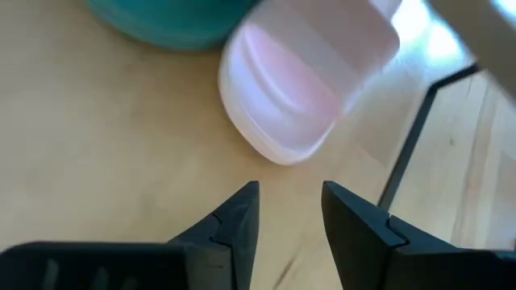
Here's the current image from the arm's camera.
the pale pink slide forward offset from the fingertips along the tool axis ... 0.10 m.
the pale pink slide L/R of the jaws ... Right.
